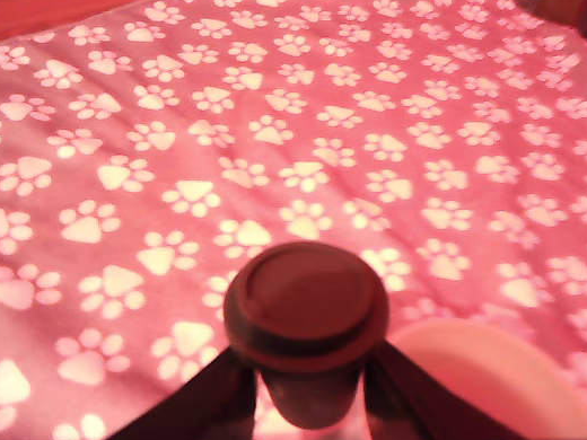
Checking: how far is point (392, 265) from my camera right now? [mm]
Answer: 304 mm
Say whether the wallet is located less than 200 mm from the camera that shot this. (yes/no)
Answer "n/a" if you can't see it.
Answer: n/a
Locate a coffee capsule and estimate the distance from the camera (mm). Answer "n/a" if you can't see it.
Answer: (307, 307), 99 mm
